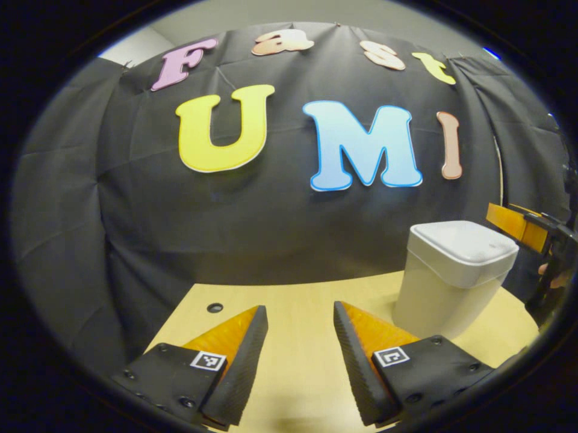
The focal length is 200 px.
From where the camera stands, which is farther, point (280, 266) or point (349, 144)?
point (280, 266)

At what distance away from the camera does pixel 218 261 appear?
59.1cm

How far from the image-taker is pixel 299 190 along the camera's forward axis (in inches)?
20.37

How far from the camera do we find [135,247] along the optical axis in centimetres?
59.4

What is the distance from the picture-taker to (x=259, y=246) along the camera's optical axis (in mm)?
570

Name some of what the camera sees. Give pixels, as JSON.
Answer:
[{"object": "bin", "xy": [441, 294]}]

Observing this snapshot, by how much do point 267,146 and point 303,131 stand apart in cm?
10.8

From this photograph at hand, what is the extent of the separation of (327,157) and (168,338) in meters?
0.714

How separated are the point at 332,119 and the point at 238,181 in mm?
320

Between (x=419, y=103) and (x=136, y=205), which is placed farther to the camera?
(x=136, y=205)

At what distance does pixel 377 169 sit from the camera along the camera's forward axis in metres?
0.478

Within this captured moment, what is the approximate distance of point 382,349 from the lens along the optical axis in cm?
6.4

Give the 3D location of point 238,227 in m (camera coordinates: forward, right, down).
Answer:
(0.555, -0.149, 0.035)

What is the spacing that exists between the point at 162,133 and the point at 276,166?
1.386 ft

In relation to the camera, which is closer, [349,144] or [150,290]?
[349,144]

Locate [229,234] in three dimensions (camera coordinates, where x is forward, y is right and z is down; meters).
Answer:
(0.563, -0.183, 0.063)

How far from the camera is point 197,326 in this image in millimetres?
416

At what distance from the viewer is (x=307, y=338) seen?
1.231 feet
